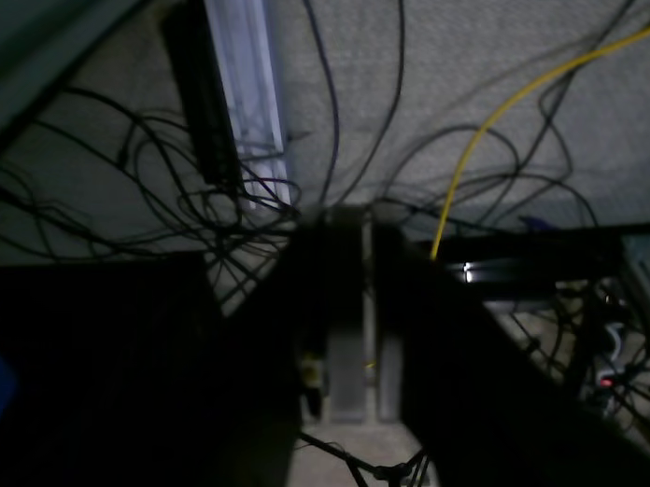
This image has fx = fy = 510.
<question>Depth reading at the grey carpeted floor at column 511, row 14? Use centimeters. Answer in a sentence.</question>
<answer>The camera is 50.6 cm from the grey carpeted floor at column 511, row 14.</answer>
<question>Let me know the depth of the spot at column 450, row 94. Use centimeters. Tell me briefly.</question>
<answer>Maybe 56.5 cm.</answer>
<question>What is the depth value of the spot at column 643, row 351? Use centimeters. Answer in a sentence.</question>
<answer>It's about 65.3 cm away.</answer>
